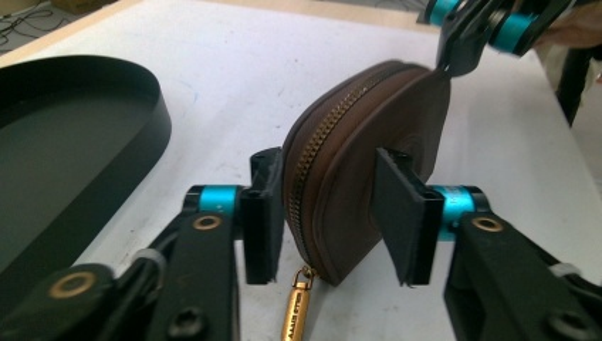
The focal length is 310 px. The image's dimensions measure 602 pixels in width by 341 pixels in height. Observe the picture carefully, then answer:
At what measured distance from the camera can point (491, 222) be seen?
73 mm

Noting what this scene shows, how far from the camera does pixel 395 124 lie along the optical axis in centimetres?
11.6

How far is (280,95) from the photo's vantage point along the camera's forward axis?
27.1 cm

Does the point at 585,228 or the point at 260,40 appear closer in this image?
the point at 585,228

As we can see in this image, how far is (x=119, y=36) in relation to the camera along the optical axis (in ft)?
1.15

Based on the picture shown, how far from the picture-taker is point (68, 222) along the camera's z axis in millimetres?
153

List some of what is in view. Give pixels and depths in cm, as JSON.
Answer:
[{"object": "brown zip pouch", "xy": [355, 171], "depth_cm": 10.5}]

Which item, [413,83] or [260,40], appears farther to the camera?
[260,40]

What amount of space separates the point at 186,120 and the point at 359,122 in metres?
0.18

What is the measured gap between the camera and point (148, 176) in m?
0.20

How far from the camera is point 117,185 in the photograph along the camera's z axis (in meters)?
0.18

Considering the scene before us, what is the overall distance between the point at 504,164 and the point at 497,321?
0.651 ft

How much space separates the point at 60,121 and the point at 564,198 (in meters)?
0.36

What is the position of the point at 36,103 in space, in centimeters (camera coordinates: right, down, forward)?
(-21.9, -5.6, 25.3)

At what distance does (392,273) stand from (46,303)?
0.14 m

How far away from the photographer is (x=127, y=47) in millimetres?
330

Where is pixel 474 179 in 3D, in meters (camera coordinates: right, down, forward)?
(0.117, 0.006, 0.206)

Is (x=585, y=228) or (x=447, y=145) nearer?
(x=585, y=228)
